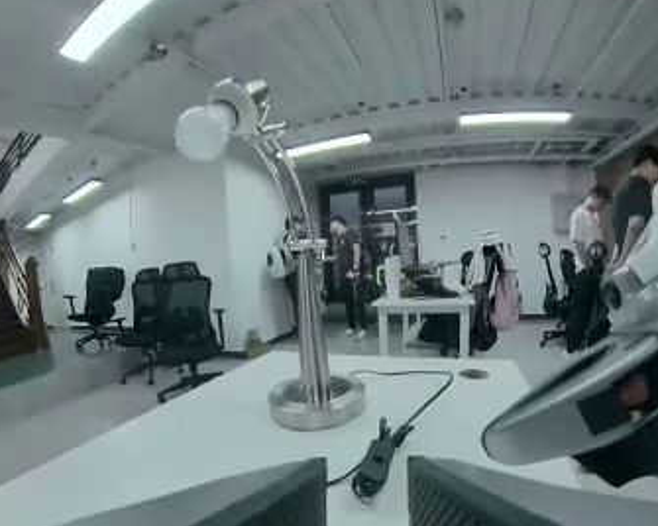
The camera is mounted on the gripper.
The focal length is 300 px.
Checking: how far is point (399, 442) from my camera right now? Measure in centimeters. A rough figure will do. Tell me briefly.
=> The camera is 28 cm from point (399, 442).
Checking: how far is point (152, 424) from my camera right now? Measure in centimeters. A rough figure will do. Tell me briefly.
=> The camera is 39 cm from point (152, 424).
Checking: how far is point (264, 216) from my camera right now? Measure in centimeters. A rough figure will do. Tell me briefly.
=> The camera is 407 cm from point (264, 216).
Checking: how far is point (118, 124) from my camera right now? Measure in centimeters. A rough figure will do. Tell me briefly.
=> The camera is 308 cm from point (118, 124).
